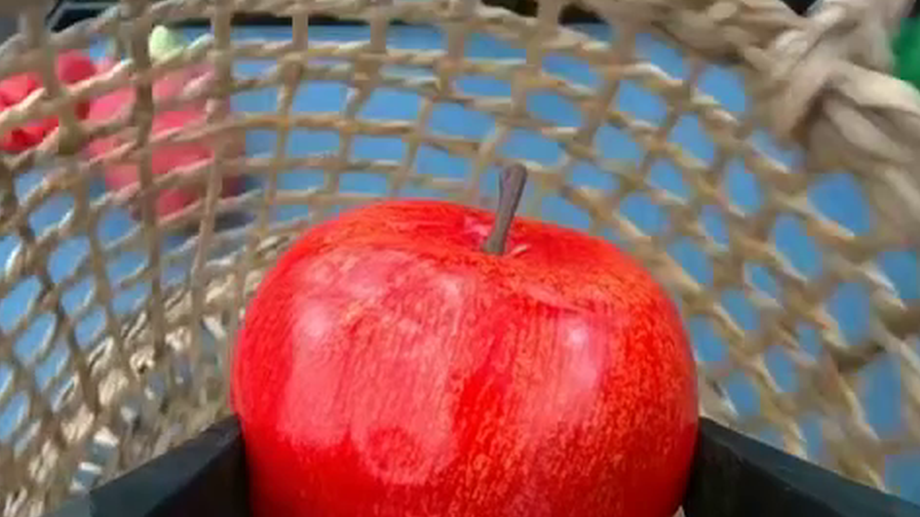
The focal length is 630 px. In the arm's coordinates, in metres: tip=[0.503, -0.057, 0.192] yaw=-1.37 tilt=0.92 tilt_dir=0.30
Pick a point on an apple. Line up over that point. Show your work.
Apple: pixel (464, 426)
Going straight down, the gripper lands at: (464, 453)
Offset right in the image ≈ 0.001 m
Offset up in the image ≈ -0.007 m (measured in the arm's xy plane; from this camera angle, the point appears above the landing spot)
Image right, in the arm's axes = (cos(yaw), sin(yaw)) = (cos(-1.37), sin(-1.37)) = (0.199, -0.980)
Image up, in the arm's axes = (-sin(yaw), cos(yaw)) = (0.980, 0.199)
Move = offset right * image right + offset up * image up = 0.001 * (0.199, -0.980) + (-0.007) * (0.980, 0.199) = (-0.007, -0.002) m
Goal = tip + move = (0.503, -0.057) + (-0.007, -0.002) = (0.496, -0.059) m
Length of the move = sqrt((-0.007)^2 + (-0.002)^2) = 0.007 m
Lined up to begin with (within 0.02 m)? 0.007 < 0.02, so yes
